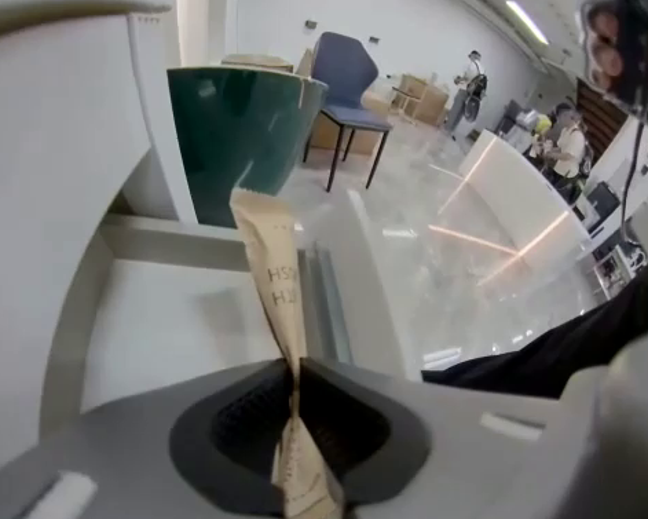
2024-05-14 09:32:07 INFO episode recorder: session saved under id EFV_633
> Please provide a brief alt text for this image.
Gripper holding a slim packet indoors
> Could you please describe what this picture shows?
A gripper holds a narrow tan packet above a white open drawer or tray, with a dark green object, a blue chair and several people in a bright room beyond.
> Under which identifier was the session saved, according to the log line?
EFV_633
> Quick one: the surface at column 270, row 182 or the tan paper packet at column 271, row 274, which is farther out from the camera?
the surface at column 270, row 182
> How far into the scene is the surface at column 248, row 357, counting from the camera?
around 17.7 centimetres
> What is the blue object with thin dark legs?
A chair
